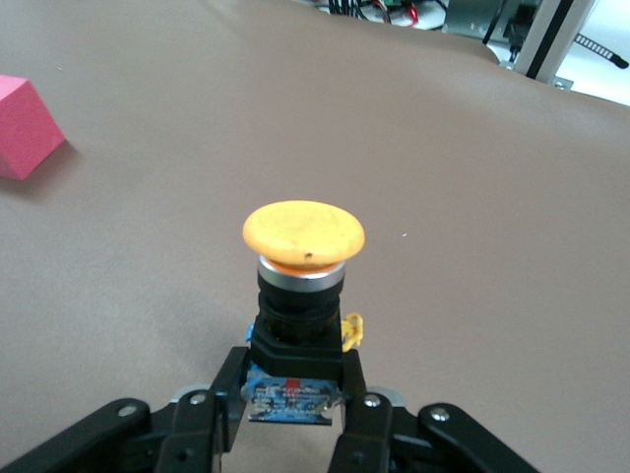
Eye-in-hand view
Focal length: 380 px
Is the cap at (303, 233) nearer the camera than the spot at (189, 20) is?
yes

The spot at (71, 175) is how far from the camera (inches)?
~12.8 inches

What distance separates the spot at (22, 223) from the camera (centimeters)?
~29.2 centimeters

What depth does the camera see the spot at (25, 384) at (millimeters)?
~219 millimeters

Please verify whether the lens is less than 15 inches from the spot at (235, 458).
yes

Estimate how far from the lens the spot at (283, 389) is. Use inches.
~5.2 inches

